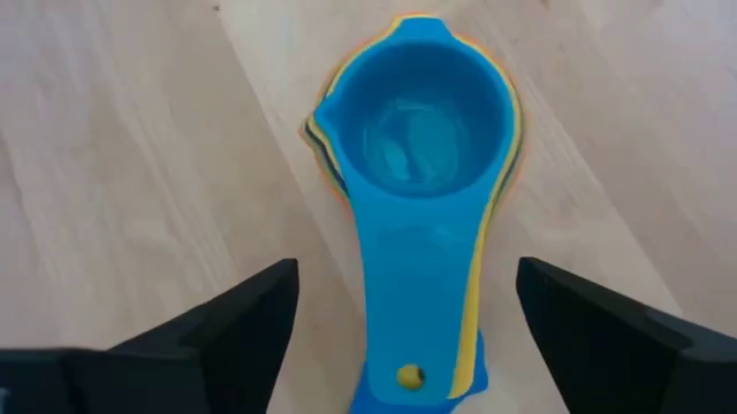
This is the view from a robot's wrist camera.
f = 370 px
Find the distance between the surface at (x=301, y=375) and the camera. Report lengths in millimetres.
The camera is 179 millimetres from the surface at (x=301, y=375).

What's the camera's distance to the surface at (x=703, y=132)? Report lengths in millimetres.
Around 193 millimetres.

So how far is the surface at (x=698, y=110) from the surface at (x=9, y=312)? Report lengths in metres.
My estimate is 0.373 metres.

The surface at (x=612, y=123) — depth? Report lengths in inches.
Depth: 7.7 inches.

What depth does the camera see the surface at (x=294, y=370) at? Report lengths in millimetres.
That's 179 millimetres.

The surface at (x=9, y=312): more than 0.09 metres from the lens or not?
yes

